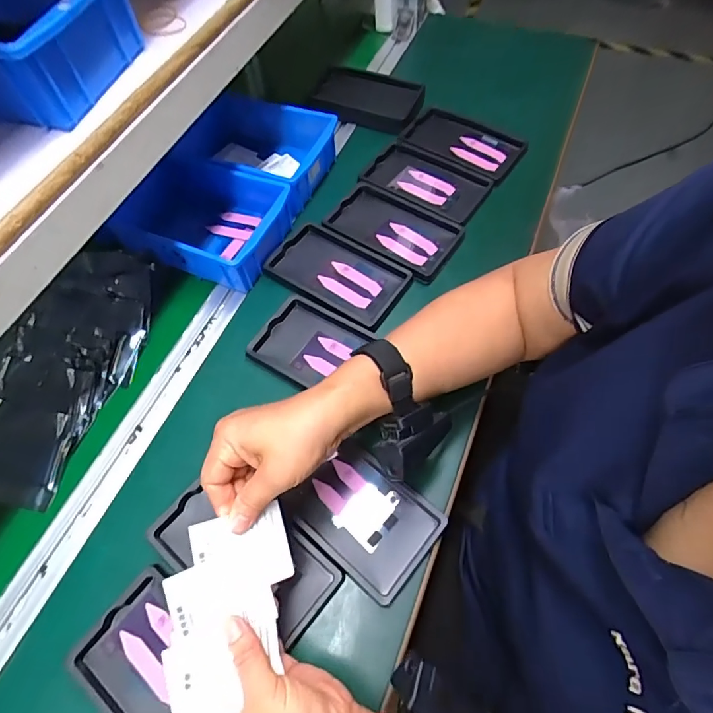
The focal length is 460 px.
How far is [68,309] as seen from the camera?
0.51 meters

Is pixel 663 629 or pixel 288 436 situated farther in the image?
pixel 288 436

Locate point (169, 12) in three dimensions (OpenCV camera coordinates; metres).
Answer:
(-0.173, -0.319, 0.424)

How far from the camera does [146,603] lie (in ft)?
1.29

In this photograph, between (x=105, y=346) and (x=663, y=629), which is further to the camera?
(x=105, y=346)

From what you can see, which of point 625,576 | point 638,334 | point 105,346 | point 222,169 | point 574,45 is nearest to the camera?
point 625,576

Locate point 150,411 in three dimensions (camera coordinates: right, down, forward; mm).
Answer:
(-220, 59, 488)

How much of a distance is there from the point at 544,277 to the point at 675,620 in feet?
0.84

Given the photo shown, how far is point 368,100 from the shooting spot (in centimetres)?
68.8

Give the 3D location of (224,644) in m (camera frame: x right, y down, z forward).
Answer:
(-0.087, 0.189, 0.301)

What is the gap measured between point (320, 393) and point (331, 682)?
0.20 metres

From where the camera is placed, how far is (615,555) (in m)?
0.22

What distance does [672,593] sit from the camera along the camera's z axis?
0.19 m

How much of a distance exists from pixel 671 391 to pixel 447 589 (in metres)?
0.38

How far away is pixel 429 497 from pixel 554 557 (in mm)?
152

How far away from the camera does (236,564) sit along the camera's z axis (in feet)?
1.06

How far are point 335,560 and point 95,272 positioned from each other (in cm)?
45.2

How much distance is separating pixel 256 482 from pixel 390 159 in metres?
0.51

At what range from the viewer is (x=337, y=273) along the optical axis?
0.56m

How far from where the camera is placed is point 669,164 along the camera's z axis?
1033mm

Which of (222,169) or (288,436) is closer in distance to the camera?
(288,436)

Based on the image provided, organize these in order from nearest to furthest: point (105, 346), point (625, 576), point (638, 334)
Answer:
1. point (625, 576)
2. point (638, 334)
3. point (105, 346)

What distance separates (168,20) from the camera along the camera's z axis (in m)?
0.42
